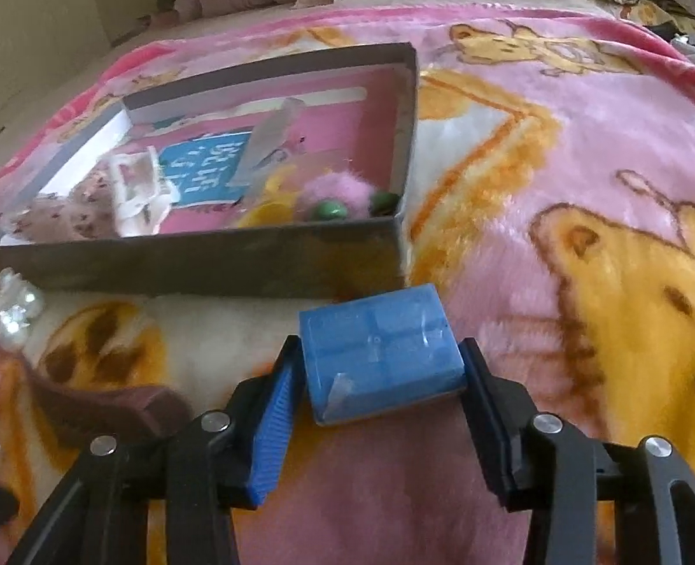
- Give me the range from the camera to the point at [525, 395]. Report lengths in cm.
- Depth: 8.3 cm.
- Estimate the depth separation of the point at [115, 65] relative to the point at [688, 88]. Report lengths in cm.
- My estimate is 37.5 cm.
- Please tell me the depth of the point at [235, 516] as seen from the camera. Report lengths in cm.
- Maybe 10.7 cm.
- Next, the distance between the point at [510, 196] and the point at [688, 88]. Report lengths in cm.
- Just about 28.1 cm.
